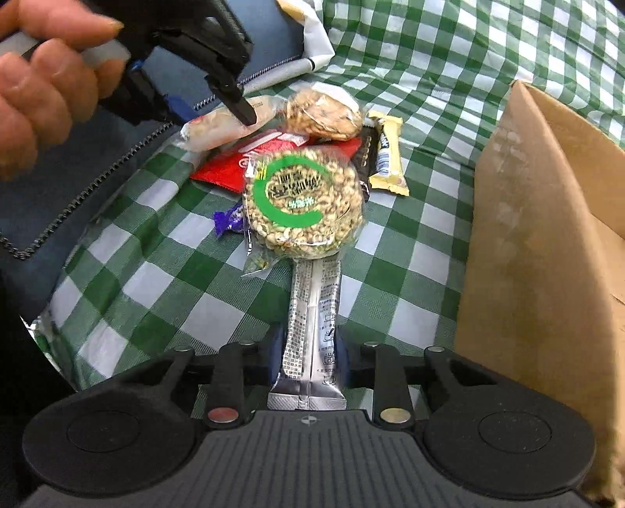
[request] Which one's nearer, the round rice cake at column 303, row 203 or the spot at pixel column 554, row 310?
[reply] spot at pixel column 554, row 310
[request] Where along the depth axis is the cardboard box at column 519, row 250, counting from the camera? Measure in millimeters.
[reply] 137
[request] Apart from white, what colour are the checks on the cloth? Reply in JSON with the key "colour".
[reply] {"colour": "green"}
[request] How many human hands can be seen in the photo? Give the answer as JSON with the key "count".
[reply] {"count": 1}
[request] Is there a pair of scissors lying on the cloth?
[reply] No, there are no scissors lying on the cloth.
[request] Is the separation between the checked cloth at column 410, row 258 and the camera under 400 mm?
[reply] Yes.
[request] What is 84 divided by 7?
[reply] 84 divided by 7 is 12.
